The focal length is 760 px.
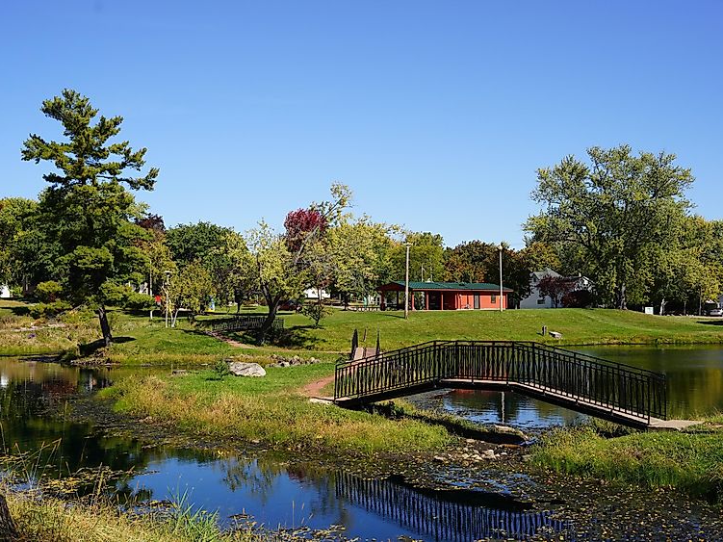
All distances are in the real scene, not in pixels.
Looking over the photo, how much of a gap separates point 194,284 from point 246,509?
4557 cm

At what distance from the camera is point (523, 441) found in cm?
2127

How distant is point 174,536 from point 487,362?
13.7 m

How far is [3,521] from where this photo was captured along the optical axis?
8935 millimetres

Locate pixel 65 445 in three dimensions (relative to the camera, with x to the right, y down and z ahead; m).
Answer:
(-8.25, 4.87, 21.29)

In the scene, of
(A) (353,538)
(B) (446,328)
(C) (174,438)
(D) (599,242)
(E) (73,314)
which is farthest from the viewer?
(D) (599,242)

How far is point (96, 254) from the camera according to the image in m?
46.6

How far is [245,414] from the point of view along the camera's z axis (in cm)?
2286

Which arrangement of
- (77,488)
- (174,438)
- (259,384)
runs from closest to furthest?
1. (77,488)
2. (174,438)
3. (259,384)

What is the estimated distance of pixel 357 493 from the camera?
16.3 metres

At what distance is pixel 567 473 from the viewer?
55.4 feet

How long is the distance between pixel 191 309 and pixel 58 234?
15.1 metres

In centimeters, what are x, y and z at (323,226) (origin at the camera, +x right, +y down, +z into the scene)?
(-259, -305, 5235)

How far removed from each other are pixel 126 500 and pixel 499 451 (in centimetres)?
936

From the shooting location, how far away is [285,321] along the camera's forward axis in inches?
2482

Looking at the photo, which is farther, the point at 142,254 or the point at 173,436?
the point at 142,254

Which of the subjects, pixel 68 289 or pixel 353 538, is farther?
pixel 68 289

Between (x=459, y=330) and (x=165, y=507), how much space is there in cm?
4925

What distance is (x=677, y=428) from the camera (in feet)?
59.9

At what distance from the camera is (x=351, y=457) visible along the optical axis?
746 inches

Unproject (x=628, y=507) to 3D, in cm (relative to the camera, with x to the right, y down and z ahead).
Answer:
(502, 446, 1421)

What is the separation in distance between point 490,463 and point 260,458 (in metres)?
5.77

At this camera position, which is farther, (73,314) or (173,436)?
(73,314)
